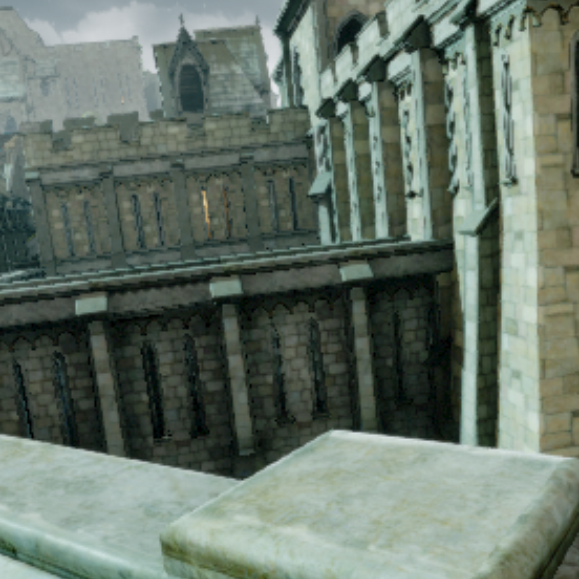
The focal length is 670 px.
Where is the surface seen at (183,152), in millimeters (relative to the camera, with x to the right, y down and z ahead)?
(-4871, -6185, 31162)

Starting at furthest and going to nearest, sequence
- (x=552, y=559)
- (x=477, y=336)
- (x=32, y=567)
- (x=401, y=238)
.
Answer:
1. (x=401, y=238)
2. (x=477, y=336)
3. (x=32, y=567)
4. (x=552, y=559)

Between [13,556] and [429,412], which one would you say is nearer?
[13,556]

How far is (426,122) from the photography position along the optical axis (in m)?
17.1

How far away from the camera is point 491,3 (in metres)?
13.7

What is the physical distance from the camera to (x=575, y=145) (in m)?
13.3

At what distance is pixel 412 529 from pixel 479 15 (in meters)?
14.5

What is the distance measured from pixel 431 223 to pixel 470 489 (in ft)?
52.2

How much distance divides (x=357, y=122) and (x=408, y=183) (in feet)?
14.6

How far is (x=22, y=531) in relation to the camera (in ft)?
8.24

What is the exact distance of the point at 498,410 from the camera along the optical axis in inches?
595

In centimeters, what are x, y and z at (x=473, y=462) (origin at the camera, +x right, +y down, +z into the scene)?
(58, 55, 209)

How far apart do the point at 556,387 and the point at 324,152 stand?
18327mm

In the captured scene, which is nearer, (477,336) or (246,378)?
(477,336)

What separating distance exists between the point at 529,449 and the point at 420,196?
8192 mm

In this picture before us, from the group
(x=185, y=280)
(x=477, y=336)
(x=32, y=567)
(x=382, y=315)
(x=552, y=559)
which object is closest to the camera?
(x=552, y=559)

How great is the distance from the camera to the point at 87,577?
7.49 ft

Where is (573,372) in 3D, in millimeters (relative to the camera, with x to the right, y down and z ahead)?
(5684, 1698, 13504)

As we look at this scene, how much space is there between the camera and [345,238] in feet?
90.3

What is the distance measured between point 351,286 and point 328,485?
48.1 ft

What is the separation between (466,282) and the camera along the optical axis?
50.6 ft

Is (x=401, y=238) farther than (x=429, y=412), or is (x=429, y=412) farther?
(x=401, y=238)

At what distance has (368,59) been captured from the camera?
22.1 meters
